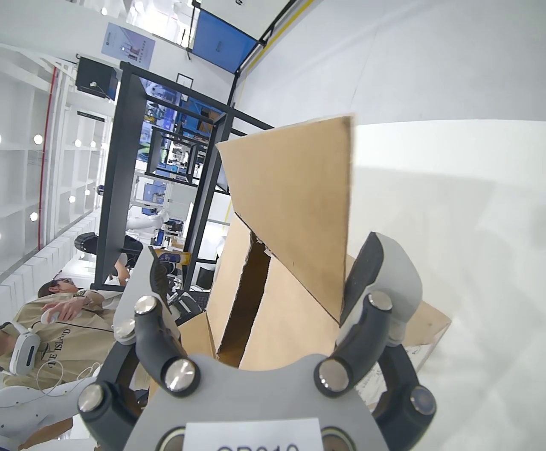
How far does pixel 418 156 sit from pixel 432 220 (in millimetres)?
90

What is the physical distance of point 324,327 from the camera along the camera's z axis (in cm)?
13.9

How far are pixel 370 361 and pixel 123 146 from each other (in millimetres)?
851

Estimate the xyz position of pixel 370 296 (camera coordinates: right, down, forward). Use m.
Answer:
(0.037, 0.026, 0.073)

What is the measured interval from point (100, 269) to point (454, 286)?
945 millimetres

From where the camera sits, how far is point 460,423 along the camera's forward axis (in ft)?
0.55

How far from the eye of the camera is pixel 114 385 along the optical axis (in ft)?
0.21

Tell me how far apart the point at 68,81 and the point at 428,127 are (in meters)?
5.40

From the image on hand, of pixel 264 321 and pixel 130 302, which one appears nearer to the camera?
pixel 130 302

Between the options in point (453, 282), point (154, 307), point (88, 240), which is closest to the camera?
point (154, 307)

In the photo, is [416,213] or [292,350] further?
[416,213]

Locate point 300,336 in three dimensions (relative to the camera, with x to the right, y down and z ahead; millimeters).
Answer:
(26, 87, 159)

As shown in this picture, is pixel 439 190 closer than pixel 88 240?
Yes

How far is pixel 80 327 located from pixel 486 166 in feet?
3.87

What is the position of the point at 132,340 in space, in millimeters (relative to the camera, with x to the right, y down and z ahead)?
(-50, 43, 75)

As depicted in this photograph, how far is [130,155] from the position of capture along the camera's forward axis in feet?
2.52

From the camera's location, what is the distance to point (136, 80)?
626 millimetres

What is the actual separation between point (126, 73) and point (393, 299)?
2.667 feet

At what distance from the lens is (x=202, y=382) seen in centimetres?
5.7

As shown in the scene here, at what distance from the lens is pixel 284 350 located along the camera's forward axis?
0.17 meters

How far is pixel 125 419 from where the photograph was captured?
57mm

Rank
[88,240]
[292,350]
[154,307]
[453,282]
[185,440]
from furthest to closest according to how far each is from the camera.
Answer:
[88,240] → [453,282] → [292,350] → [154,307] → [185,440]

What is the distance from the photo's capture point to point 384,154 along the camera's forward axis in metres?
0.31
